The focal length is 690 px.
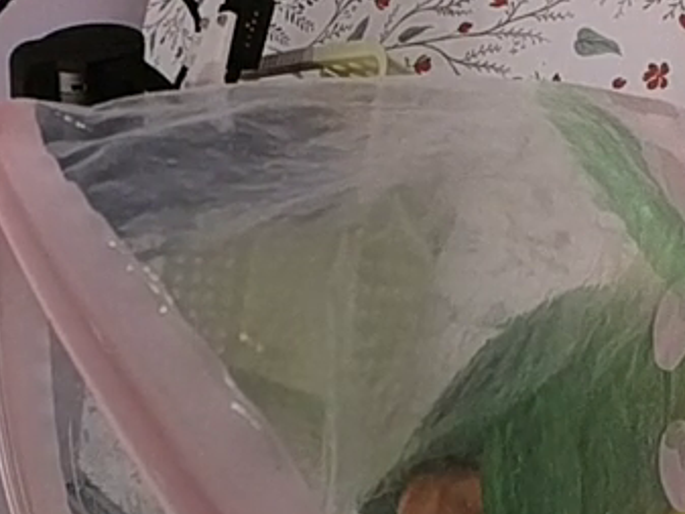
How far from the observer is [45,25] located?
0.753 meters

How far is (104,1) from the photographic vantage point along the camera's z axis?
2.630 feet

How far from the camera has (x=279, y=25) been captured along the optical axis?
0.596 meters

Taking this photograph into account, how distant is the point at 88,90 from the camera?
32.0cm

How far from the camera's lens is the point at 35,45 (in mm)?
324
